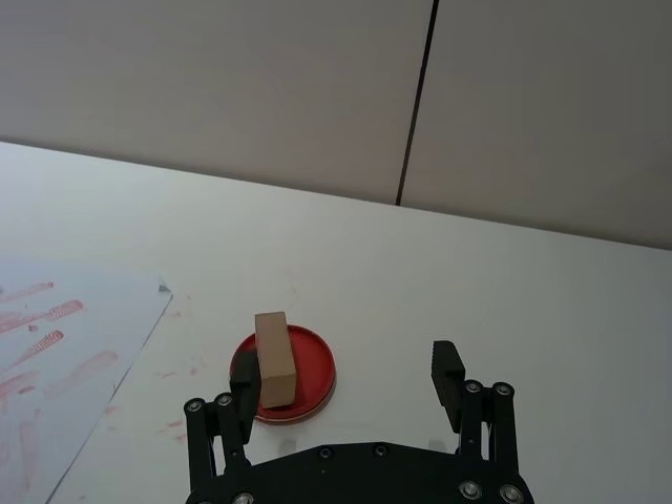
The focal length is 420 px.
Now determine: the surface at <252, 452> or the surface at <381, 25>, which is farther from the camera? The surface at <381, 25>
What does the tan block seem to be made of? The tan block seems to be made of wood.
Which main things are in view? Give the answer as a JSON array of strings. ["rectangular block", "round red dish or pad", "white paper with red marks", "white tabletop", "black gripper"]
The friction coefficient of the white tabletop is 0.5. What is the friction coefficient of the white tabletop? The white tabletop's friction coefficient is 0.5.
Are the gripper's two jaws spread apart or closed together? Spread apart
